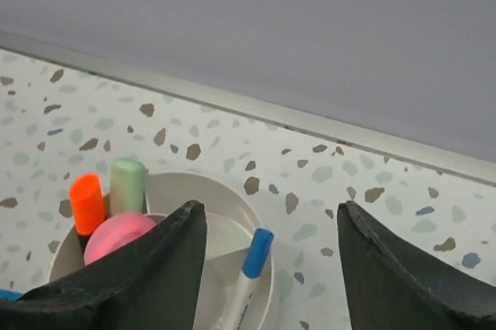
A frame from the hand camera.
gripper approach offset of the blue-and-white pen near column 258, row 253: 4.5 centimetres
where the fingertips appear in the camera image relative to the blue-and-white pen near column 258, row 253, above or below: above
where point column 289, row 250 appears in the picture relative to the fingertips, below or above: below
